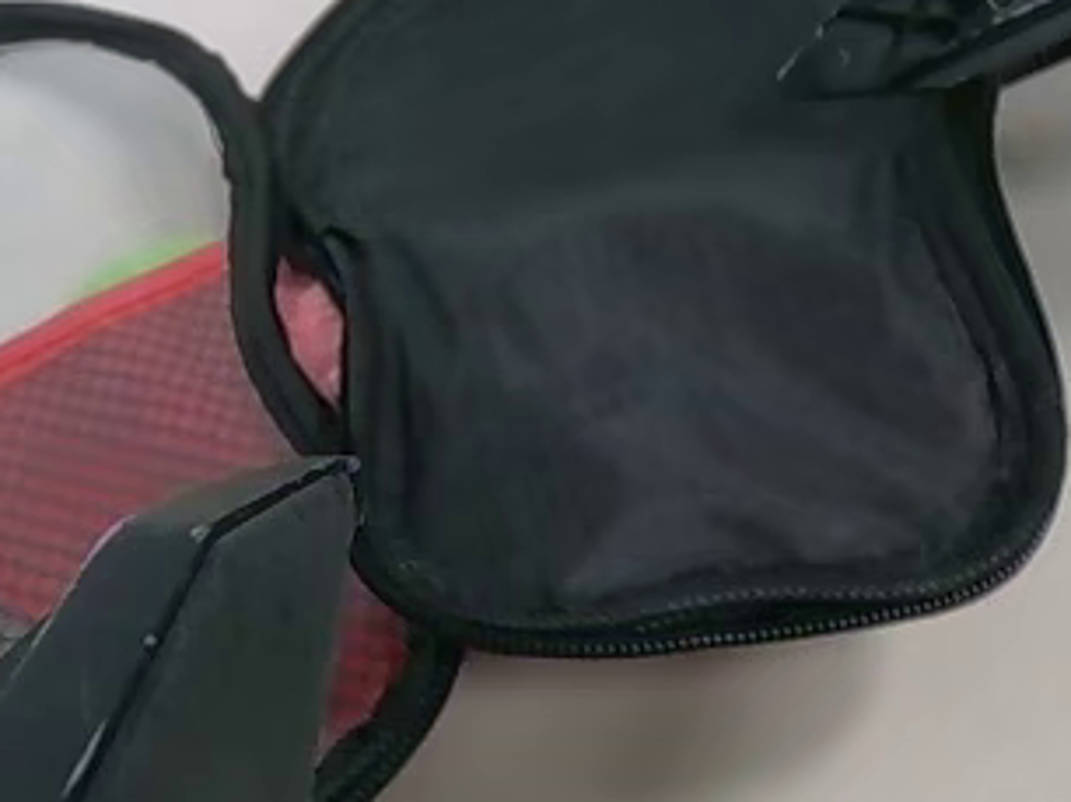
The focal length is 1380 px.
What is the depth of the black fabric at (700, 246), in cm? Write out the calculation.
Real size ≈ 12.3 cm
Edge pixels: (348, 310), (996, 194)
Size in pixels = √((996 - 348)² + (310 - 194)²) = 658 px
Depth = focal length · real size / size in pixels = 1380 · 12.3 / 658 = 25.8 cm
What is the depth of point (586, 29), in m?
0.31
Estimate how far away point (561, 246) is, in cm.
25.9
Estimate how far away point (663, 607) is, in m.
0.20
